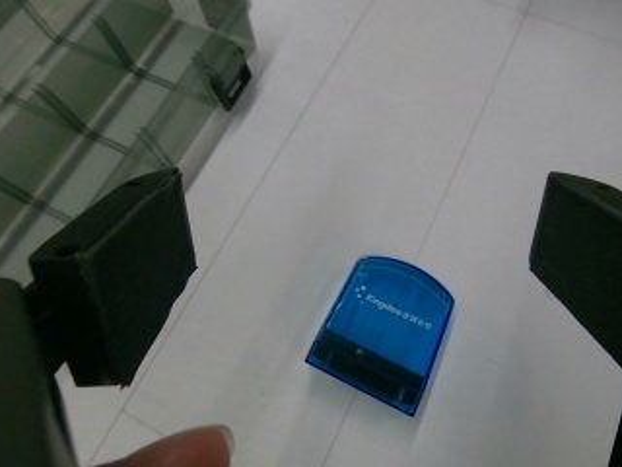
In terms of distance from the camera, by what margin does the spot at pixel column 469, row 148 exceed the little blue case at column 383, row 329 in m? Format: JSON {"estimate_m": 0.047}
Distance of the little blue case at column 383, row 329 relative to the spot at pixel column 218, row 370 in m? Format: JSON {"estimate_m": 0.081}
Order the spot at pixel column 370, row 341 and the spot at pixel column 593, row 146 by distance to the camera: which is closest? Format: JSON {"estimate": "spot at pixel column 370, row 341"}
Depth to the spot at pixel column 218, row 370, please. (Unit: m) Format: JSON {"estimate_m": 0.201}
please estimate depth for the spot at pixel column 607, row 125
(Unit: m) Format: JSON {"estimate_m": 0.225}
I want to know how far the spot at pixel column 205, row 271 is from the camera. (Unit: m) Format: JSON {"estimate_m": 0.218}
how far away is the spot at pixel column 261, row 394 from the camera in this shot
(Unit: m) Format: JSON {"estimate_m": 0.195}
